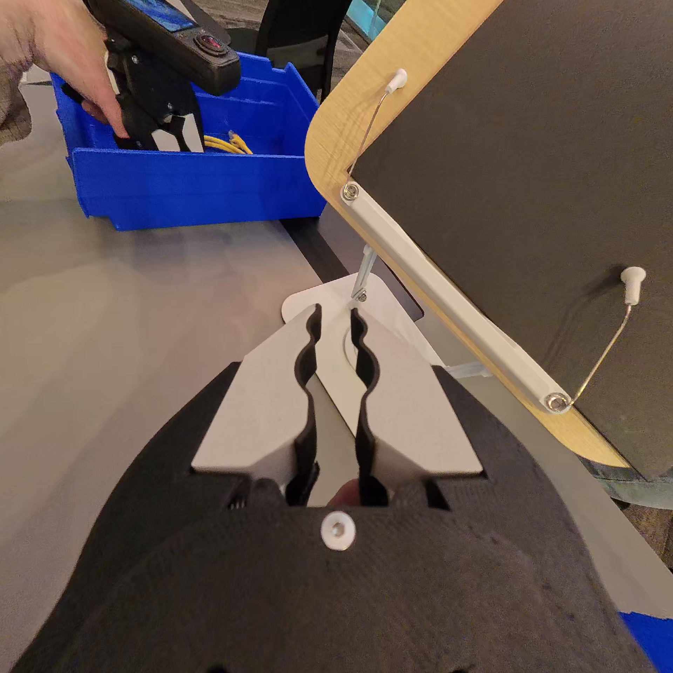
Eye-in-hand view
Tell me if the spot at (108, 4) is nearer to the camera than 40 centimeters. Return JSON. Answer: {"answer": true}
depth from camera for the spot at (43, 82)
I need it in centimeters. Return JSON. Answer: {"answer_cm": 39}
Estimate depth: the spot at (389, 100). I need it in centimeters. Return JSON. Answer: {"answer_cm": 21}
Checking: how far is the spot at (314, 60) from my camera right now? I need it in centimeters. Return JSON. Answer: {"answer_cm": 110}
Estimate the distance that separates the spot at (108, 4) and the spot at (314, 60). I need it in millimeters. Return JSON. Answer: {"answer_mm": 1215}
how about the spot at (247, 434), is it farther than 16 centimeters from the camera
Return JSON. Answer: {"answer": false}
